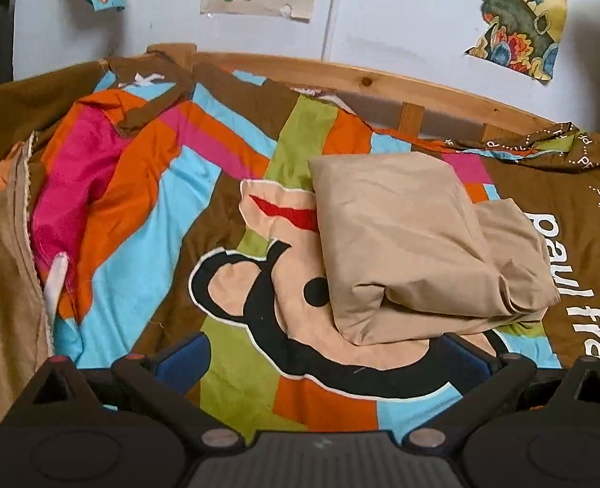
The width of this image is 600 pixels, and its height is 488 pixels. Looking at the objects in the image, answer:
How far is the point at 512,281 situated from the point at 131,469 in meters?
0.419

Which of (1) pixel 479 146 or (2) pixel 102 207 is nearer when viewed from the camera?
(2) pixel 102 207

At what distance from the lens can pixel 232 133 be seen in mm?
490

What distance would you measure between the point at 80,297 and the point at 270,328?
17.1 centimetres

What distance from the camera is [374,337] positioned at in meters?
0.306

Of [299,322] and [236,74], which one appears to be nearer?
[299,322]

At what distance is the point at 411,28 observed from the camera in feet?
2.104

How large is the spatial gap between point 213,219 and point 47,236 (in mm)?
192

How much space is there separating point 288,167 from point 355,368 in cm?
33.8

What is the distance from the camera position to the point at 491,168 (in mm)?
616

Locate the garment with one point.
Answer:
(420, 247)

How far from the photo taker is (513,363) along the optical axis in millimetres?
82

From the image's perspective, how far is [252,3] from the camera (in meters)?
0.648

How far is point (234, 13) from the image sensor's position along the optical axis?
66.3 centimetres

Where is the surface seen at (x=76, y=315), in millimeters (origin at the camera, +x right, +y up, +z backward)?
(-171, -53, -226)

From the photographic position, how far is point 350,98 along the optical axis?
0.682 metres

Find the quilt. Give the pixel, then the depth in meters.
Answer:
[168, 214], 0.343 meters

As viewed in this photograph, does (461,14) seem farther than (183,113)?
Yes

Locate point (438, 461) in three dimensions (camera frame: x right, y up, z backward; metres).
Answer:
(0.023, -0.038, -0.049)
